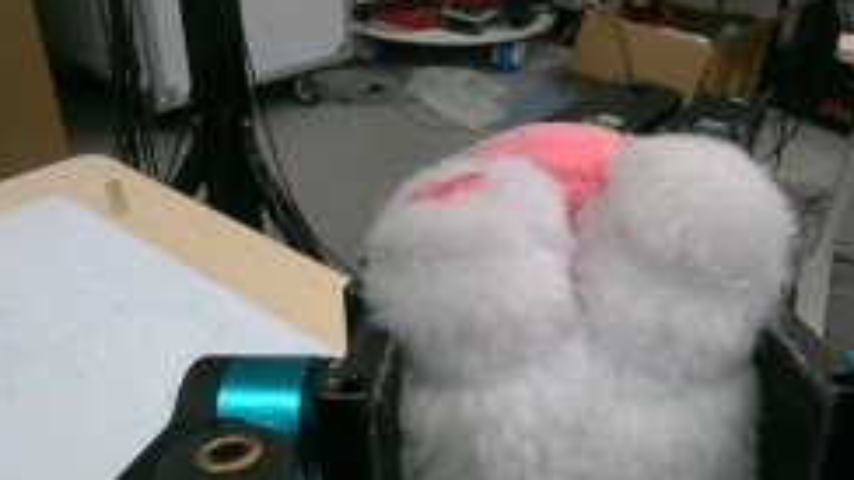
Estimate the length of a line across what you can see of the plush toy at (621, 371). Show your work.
Actual size ≈ 4.3 cm
Endpoints: (392, 346), (757, 386)
Size in pixels = √((757 - 392)² + (386 - 346)²) = 367 px
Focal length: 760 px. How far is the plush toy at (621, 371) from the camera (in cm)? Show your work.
Distance = focal length × actual size / size in pixels = 760 × 4.3 / 367 = 8.9 cm
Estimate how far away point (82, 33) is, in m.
2.130
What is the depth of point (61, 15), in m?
2.148
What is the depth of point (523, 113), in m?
2.540
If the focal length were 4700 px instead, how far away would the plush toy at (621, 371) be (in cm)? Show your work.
Distance = focal length × actual size / size in pixels = 4700 × 4.3 / 367 = 55.1 cm
